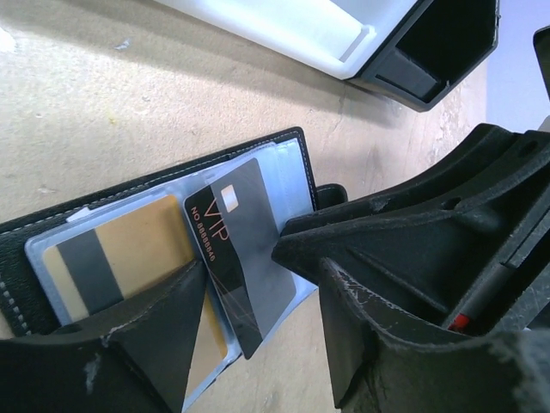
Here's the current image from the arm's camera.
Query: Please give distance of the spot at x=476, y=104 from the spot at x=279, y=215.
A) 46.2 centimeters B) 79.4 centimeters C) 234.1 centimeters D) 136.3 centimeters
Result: A
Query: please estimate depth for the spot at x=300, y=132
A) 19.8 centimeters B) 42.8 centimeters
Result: A
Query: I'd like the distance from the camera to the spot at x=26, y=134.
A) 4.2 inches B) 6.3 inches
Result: A
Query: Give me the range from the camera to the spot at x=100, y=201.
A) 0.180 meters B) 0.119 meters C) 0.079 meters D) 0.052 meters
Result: B
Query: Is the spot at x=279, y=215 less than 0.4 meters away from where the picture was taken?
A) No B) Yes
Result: B
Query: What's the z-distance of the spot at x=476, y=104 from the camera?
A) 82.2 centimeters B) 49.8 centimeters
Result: B
